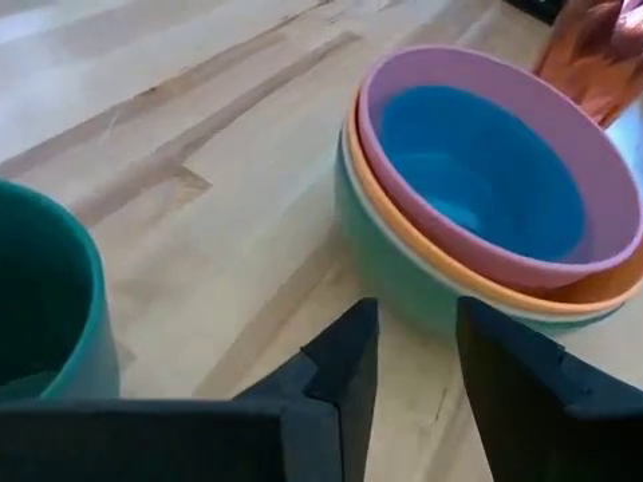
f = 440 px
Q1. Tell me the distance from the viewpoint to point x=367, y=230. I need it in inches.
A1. 7.3

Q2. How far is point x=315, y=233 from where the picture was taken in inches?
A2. 10.8

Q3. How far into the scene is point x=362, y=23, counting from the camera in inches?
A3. 19.6

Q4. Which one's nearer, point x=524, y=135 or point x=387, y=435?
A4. point x=387, y=435

